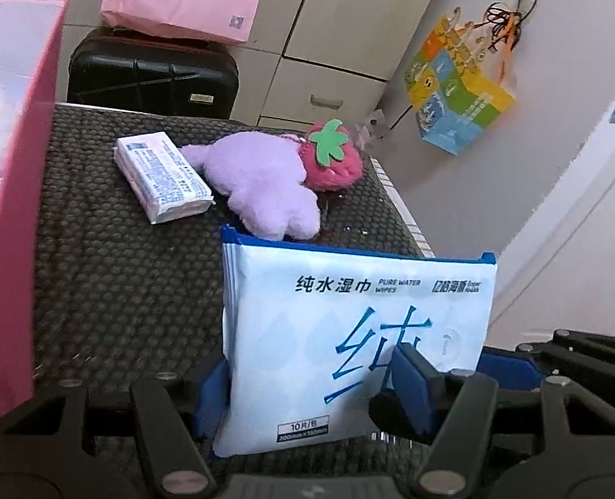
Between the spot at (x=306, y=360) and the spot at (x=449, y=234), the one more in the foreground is the spot at (x=306, y=360).
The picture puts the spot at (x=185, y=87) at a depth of 80.5 centimetres.
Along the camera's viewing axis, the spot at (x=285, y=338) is 13.8 centimetres out.
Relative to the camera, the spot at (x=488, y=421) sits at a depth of 7.8 centimetres.
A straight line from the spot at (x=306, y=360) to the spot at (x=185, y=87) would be 79.0 centimetres long.
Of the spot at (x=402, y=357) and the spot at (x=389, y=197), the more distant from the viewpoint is the spot at (x=389, y=197).
